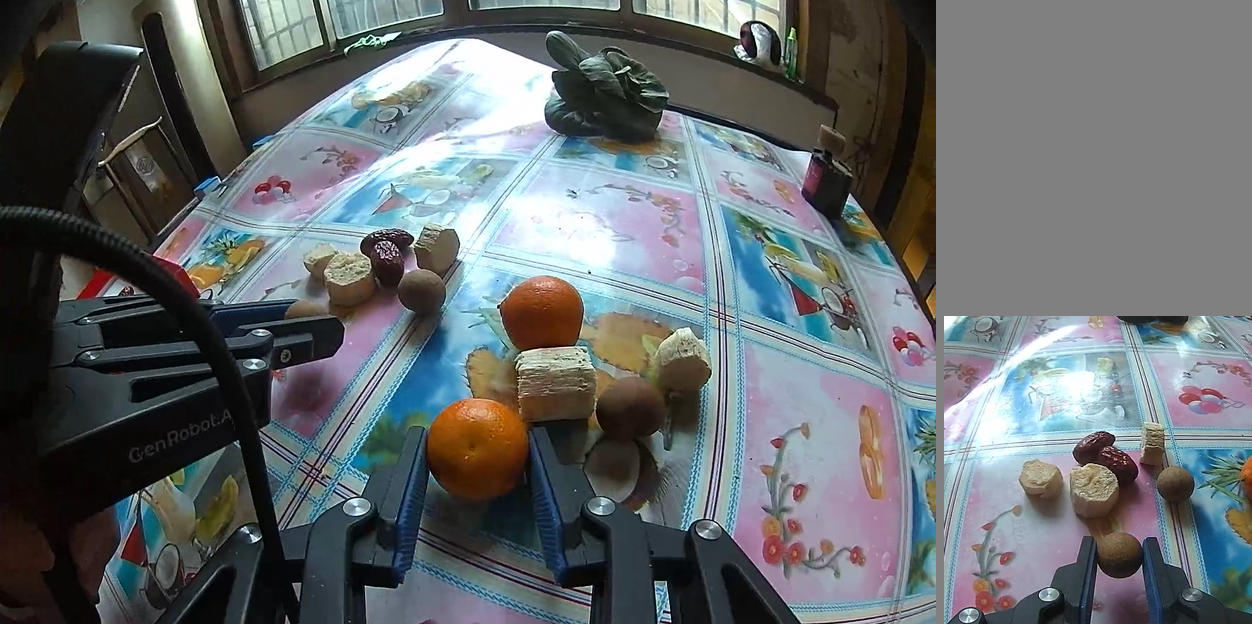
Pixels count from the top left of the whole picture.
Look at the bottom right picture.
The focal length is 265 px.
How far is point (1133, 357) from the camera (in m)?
0.259
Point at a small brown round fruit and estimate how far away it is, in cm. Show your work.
Position in the image: (1120, 556)
Opposite edges: (1119, 531), (1119, 578)
Span in pixels = 578 - 531 = 47 px
Physical span ≈ 2.1 cm
Depth = focal length × physical span / span in pixels = 265 × 2.1 / 47 = 11.8 cm
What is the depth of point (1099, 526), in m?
0.154
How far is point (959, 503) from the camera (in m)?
0.158
